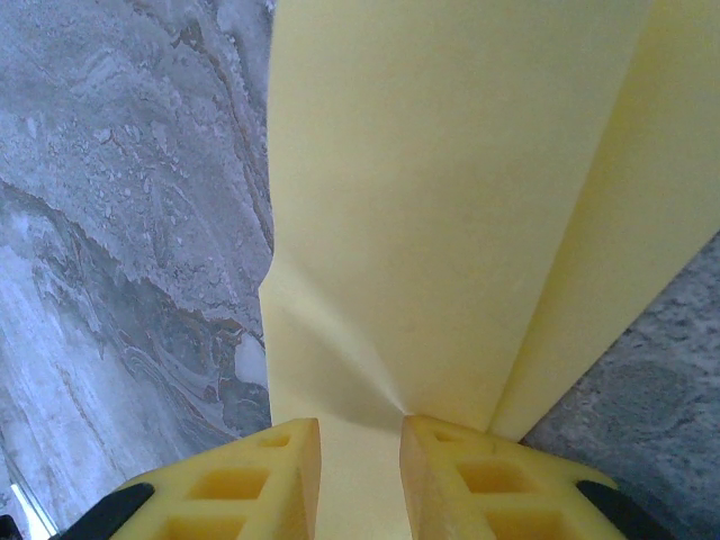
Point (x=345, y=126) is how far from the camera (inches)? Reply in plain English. The camera is separated from point (x=345, y=126) by 3.5 in.
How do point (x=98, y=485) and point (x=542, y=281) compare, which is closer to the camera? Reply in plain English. For point (x=98, y=485) versus point (x=542, y=281), closer to the camera is point (x=542, y=281).
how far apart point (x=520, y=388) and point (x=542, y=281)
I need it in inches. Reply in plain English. The straight-line distance between point (x=520, y=388) and point (x=542, y=281) is 0.8 in.
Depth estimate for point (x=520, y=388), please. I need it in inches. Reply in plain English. The distance from the camera to point (x=520, y=388) is 3.0 in.
